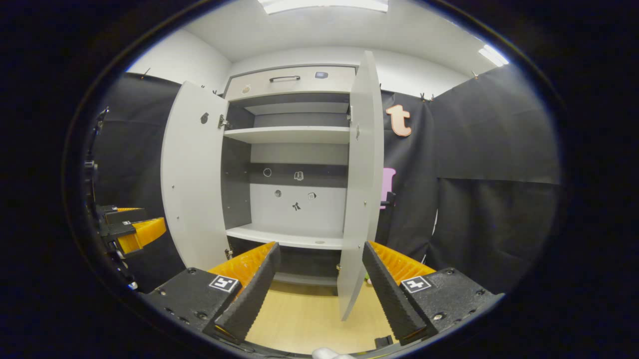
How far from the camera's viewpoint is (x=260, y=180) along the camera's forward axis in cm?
84.3

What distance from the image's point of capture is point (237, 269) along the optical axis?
0.09 metres

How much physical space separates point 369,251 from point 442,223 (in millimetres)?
1178

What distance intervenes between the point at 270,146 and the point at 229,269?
81.3cm

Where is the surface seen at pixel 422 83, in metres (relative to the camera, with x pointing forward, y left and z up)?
(0.986, -0.968, 1.081)

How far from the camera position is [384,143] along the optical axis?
1.01m

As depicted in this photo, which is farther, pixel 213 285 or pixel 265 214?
pixel 265 214

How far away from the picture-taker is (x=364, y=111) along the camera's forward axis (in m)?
0.28

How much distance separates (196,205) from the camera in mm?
405

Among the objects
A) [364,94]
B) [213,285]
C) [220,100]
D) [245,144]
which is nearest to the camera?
[213,285]

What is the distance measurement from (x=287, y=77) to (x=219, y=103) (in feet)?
0.91

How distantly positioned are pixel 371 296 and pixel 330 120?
1033 mm

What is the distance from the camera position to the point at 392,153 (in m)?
1.01

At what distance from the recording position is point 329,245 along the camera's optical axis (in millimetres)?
557

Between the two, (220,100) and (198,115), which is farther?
(220,100)

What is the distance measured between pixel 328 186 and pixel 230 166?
497mm

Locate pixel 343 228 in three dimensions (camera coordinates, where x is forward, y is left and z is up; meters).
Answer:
(0.848, -0.125, -0.282)

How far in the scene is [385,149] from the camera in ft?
3.33

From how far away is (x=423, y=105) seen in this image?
0.97 meters

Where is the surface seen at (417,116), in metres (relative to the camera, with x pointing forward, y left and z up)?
(0.974, -0.754, 0.591)

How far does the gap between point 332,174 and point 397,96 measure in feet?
3.11

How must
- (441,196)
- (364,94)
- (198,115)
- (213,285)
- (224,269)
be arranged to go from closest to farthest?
(213,285) → (224,269) → (364,94) → (198,115) → (441,196)

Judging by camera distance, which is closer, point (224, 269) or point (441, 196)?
point (224, 269)
